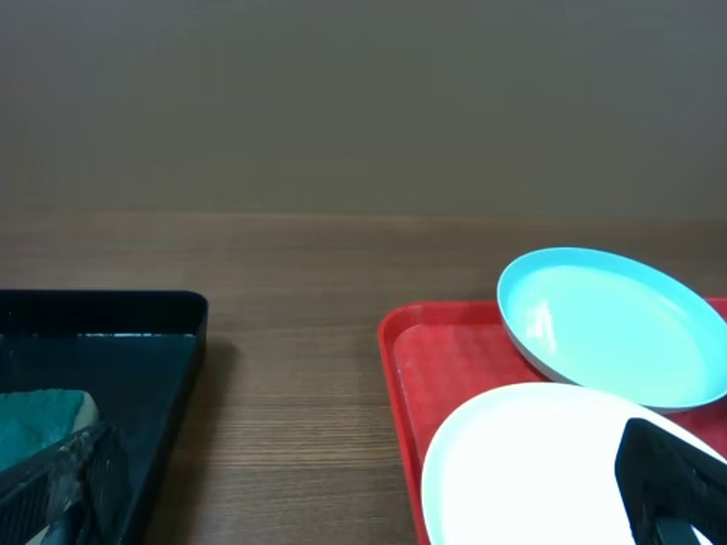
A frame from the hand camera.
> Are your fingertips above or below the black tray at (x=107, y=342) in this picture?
In the picture, the fingertips are below the black tray at (x=107, y=342).
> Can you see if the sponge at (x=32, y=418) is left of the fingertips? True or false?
true
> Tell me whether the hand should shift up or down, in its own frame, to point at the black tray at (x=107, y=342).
You'd move down.
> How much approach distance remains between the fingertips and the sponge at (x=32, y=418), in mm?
138 millimeters more.
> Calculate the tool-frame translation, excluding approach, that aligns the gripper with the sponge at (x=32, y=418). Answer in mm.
Move the gripper 190 millimeters left and 120 millimeters down.
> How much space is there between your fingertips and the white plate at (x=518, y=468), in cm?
That's about 23.3 centimeters.
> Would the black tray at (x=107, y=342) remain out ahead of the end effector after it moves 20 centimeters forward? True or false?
true
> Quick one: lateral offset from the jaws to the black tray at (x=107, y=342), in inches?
Around 8.0 inches left.
